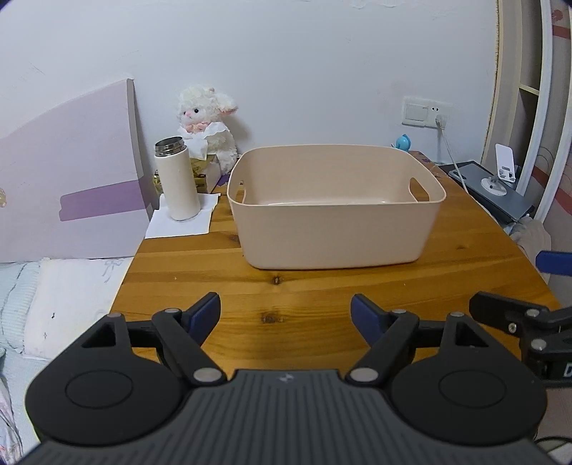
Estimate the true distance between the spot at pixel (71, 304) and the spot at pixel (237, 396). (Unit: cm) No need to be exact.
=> 89 centimetres
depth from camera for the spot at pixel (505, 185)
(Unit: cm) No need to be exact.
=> That's 66 centimetres.
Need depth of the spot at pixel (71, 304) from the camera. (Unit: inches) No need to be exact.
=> Maybe 24 inches.
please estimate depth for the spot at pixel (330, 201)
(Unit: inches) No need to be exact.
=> Somewhere near 20 inches.
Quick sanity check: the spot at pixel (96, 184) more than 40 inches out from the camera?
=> no
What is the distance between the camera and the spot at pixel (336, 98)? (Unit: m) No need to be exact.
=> It's 0.67 metres away.
